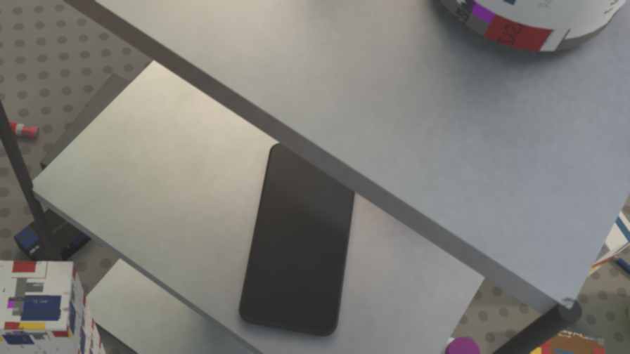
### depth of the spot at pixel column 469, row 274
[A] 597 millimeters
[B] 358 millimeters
A

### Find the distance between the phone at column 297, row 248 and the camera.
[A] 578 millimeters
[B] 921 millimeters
A

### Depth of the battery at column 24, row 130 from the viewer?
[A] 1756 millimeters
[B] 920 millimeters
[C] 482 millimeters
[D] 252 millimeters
B

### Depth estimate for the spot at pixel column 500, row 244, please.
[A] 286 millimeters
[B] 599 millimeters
A

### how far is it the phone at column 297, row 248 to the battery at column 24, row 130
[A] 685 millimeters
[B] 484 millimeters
B

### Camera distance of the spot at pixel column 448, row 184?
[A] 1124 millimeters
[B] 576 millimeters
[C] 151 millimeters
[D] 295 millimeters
D

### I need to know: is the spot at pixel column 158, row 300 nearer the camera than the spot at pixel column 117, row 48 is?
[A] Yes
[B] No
A

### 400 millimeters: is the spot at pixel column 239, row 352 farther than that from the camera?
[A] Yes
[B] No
A

